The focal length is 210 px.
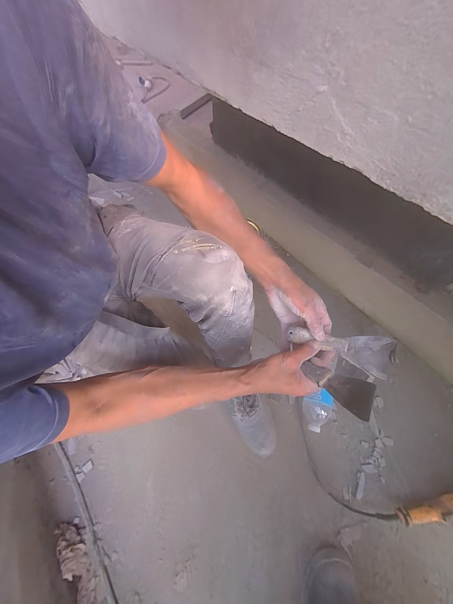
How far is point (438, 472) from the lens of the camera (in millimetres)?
576

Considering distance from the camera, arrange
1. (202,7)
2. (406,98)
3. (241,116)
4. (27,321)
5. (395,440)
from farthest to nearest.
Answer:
(241,116), (395,440), (202,7), (27,321), (406,98)

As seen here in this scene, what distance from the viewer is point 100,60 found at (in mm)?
165

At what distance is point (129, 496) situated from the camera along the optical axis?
0.565 metres

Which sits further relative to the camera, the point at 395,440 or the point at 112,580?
the point at 395,440

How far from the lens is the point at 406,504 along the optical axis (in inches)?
21.26

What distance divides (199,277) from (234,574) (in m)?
0.713

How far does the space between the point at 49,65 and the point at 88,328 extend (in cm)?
30.8

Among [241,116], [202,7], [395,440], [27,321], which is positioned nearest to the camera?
[27,321]

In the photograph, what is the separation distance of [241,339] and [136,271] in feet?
0.768

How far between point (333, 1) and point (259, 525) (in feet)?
2.885

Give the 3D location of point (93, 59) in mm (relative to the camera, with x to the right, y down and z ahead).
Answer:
(-99, -181, 158)

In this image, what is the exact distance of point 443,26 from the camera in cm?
13.3

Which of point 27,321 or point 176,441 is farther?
point 176,441

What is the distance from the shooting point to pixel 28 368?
0.787ft

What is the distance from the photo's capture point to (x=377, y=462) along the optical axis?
59.1 centimetres

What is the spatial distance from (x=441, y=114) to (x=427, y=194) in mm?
56

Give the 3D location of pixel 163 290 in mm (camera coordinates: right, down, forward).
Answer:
(-109, -20, 364)

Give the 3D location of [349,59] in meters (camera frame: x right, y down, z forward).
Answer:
(0.101, -0.200, 0.175)

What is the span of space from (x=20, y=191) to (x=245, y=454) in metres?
0.711

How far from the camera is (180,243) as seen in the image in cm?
30.1

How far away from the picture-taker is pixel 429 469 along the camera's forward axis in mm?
578
